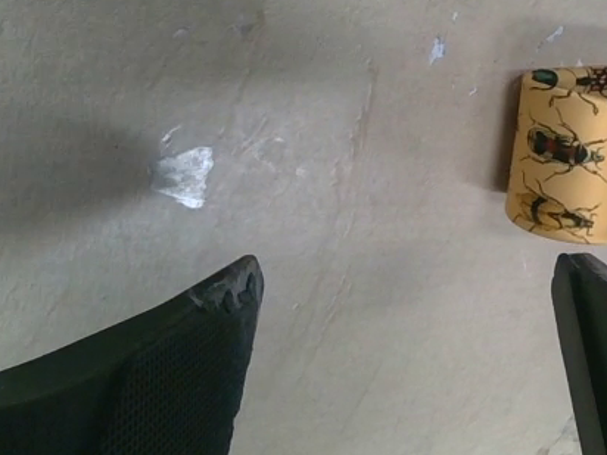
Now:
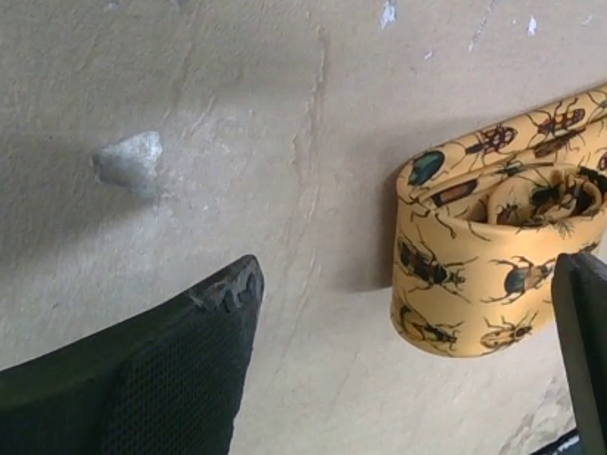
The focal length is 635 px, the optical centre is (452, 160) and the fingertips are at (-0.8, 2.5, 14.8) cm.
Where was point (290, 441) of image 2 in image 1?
[306, 445]
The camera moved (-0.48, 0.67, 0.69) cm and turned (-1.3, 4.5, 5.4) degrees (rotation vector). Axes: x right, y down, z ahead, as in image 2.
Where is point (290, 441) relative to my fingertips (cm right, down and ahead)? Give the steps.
Match in image 1: (306, 445)
Lens distortion: small
Corrected for the turn = (306, 445) rotated by (1.3, -4.5, -5.4) degrees = (282, 448)
Shift in x = 282 - 290 = -8 px, too small to triangulate
Estimated depth ≈ 22.0 cm
Right of the camera = (x - centre x) * depth / focal length = (290 - 452) * 22.0 / 635 = -5.6 cm
Down from the camera = (y - centre y) * depth / focal length = (441 - 160) * 22.0 / 635 = 9.7 cm
Offset = (right, down, depth) - fingertips = (-5.6, 9.7, 22.0) - (-0.8, 2.5, 14.8) = (-4.8, 7.2, 7.2) cm
Is that point where the fingertips would close? no
